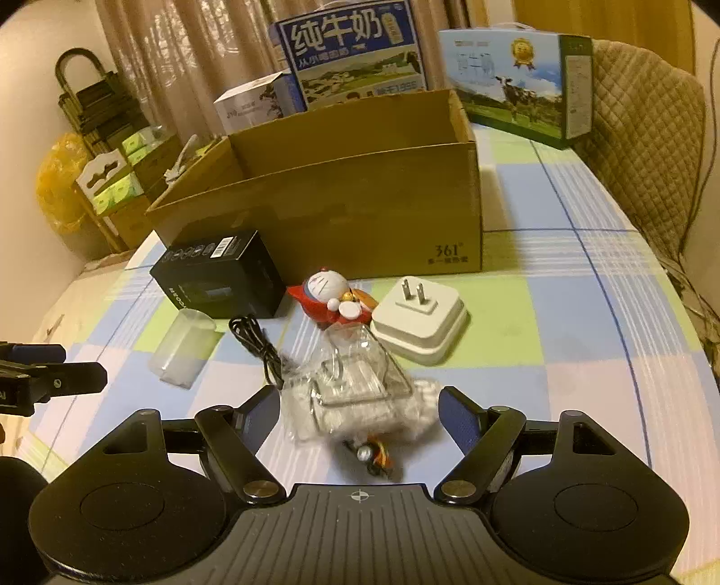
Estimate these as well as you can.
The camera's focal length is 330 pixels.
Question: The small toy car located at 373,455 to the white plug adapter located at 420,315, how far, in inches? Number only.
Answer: 4.3

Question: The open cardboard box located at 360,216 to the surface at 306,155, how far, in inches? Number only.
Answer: 9.4

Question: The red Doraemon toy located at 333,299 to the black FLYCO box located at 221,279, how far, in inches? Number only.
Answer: 4.5

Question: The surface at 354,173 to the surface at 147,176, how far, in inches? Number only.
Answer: 48.7

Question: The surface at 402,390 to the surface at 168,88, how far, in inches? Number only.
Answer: 81.1

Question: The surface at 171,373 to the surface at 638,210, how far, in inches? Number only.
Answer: 37.9

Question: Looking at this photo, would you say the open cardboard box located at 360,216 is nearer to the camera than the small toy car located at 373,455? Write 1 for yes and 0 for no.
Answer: 0

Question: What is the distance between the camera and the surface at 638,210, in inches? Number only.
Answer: 23.0

